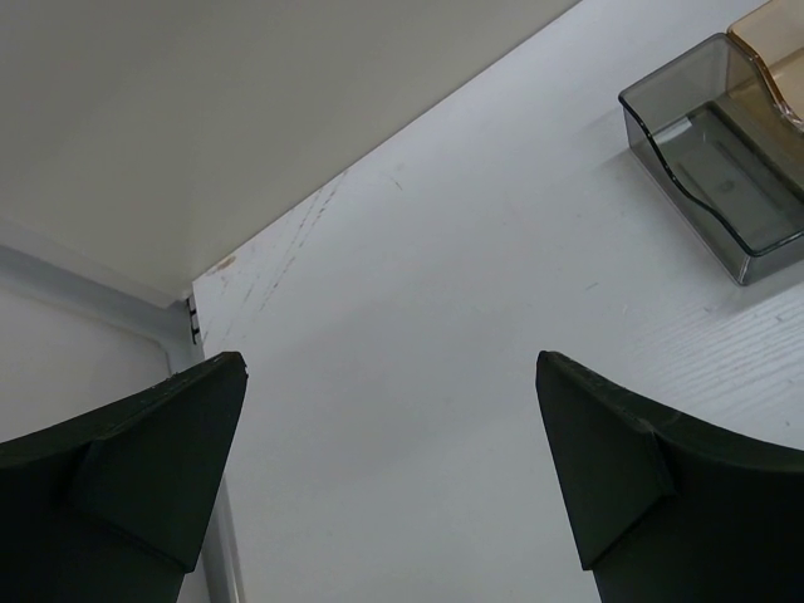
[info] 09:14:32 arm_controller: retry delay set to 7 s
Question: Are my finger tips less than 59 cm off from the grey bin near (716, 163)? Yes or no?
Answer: Yes

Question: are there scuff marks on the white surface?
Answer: yes, there are a few

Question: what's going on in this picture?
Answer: a dark two-fingered gripper is over a scuffed white surface, with see-through grey and amber bins off to the upper right.

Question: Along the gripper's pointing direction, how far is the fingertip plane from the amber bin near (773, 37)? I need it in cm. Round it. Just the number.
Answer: 30

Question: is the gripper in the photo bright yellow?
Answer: no, it's black

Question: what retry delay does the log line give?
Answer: the retry delay is 7 s.

